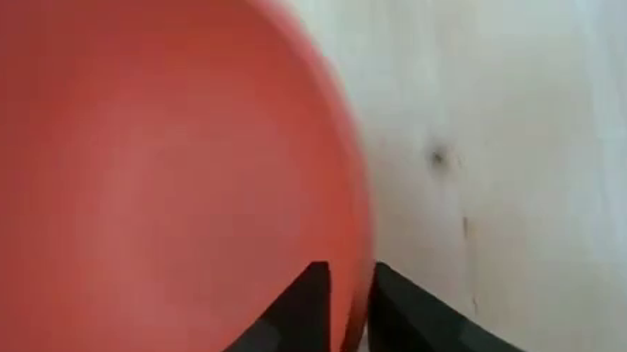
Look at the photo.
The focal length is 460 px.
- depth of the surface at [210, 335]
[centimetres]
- Its depth is about 13.5 centimetres.
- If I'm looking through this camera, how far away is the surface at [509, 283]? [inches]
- Close to 5.8 inches.
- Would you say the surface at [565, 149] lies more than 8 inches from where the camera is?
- nope
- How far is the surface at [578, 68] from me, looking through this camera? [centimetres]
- 15.2 centimetres from the camera.
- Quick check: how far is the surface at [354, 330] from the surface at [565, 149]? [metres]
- I get 0.103 metres.
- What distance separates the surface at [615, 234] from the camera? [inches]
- It's roughly 5.6 inches from the lens.
